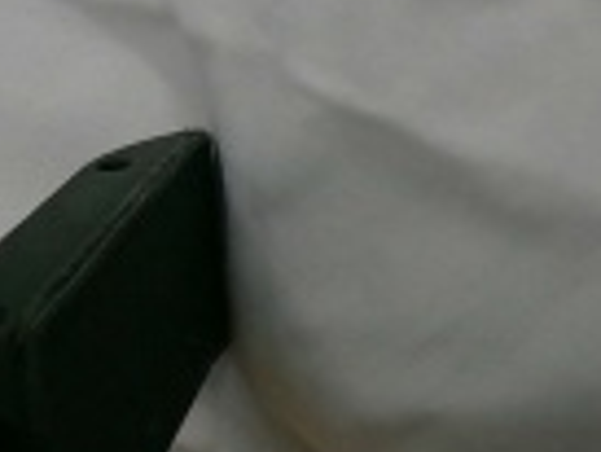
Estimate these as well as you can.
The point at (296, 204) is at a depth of 9.8 cm.
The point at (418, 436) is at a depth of 9.0 cm.
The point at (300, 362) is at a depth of 9.8 cm.
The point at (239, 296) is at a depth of 10.3 cm.
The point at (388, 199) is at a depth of 9.3 cm.
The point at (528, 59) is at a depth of 8.8 cm.
